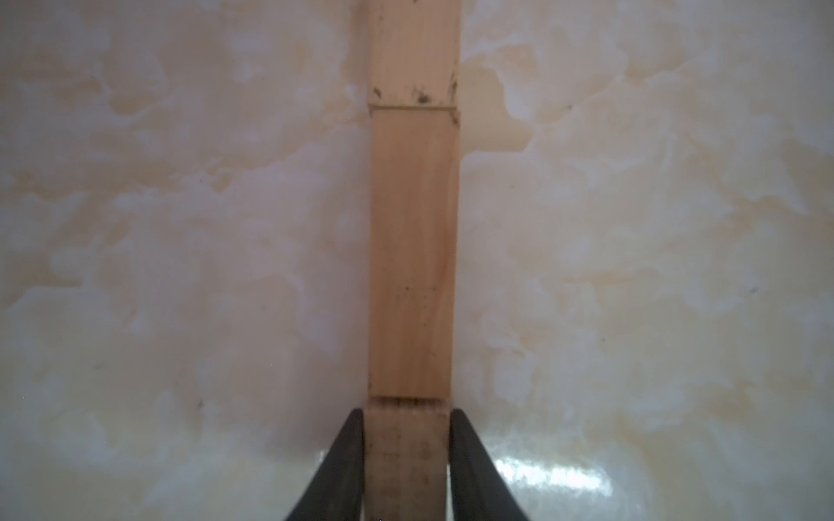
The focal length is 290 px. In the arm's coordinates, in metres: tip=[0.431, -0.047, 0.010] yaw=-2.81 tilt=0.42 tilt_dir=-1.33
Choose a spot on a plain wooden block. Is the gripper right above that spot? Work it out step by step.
Plain wooden block: pixel (404, 315)
Where the gripper would land: (409, 423)
Offset right in the picture: about -0.002 m
Offset up in the picture: about 0.037 m
Picture right, in the arm's axes = (cos(yaw), sin(yaw)) = (cos(-2.81), sin(-2.81)) = (-0.946, -0.326)
Picture up, in the arm's axes = (-sin(yaw), cos(yaw)) = (0.326, -0.946)
Move = offset right * picture right + offset up * picture up = -0.002 * (-0.946, -0.326) + 0.037 * (0.326, -0.946) = (0.014, -0.034) m
Target = tip + move = (0.431, -0.047) + (0.014, -0.034) = (0.445, -0.081) m
Length of the move = sqrt(0.014^2 + (-0.034)^2) = 0.037 m
Lined up (within 0.02 m)? 0.037 >= 0.02, so no
